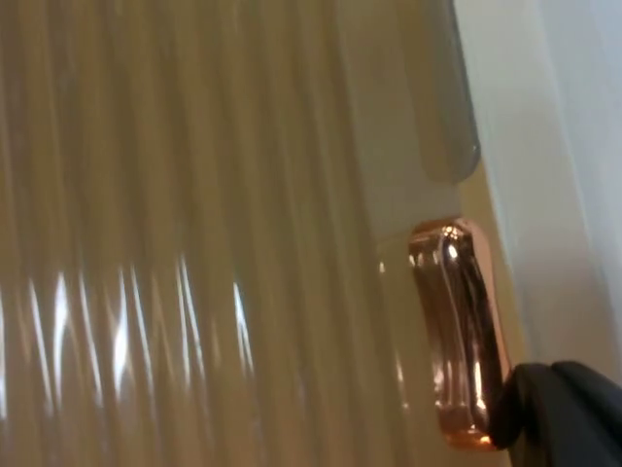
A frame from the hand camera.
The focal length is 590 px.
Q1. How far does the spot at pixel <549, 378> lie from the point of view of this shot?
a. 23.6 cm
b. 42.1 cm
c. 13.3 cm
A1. c

